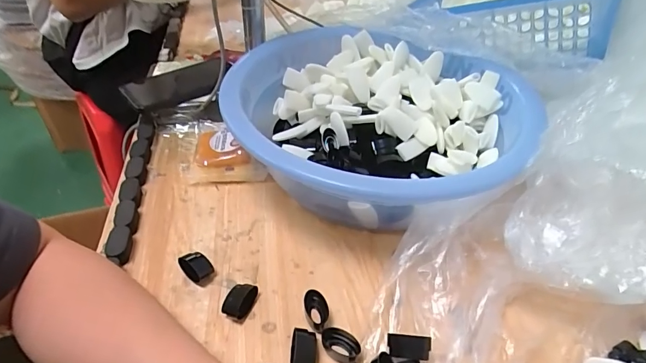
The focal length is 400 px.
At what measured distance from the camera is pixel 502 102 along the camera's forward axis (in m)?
0.478

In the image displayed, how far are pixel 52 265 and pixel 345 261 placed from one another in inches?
9.70

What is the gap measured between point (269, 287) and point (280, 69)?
0.294 metres

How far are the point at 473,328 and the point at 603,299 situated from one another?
0.098 m

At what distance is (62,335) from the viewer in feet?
0.855

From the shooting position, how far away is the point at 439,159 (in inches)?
17.82

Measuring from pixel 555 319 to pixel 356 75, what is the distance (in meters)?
0.355

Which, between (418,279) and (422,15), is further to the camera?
(422,15)

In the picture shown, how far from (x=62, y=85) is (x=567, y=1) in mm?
1483

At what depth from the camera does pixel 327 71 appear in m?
0.540

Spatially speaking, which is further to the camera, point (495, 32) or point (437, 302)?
point (495, 32)

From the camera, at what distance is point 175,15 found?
0.857 m

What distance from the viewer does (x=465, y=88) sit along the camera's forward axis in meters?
0.500

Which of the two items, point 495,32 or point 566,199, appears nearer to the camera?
point 566,199

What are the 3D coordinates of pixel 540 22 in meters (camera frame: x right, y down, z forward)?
(0.273, -0.199, 0.503)

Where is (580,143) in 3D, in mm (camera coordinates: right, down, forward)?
(271, -40, 424)

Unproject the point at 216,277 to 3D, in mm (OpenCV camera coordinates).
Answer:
(-101, 91, 383)

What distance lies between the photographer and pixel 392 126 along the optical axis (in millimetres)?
489

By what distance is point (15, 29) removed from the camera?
130.8cm

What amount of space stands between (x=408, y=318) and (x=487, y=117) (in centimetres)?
26.6

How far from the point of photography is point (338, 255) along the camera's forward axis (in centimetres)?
40.9

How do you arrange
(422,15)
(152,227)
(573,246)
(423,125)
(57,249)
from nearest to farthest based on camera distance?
1. (57,249)
2. (573,246)
3. (152,227)
4. (423,125)
5. (422,15)

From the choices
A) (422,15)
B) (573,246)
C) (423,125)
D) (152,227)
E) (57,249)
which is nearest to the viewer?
(57,249)
